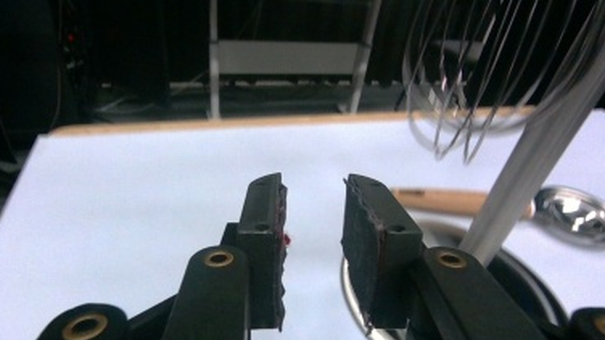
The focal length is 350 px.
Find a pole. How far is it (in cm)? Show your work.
Position in the image: (536, 152)
Endpoints: (535, 121), (568, 143)
Size in the image = √((568 − 535)² + (143 − 121)²) = 40 px
Physical size ≈ 1.8 cm
Depth = focal length × physical size / size in the image = 350 × 1.8 / 40 = 15.8 cm
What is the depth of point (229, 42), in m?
1.537
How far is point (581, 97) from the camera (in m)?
0.145
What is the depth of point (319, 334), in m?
0.202
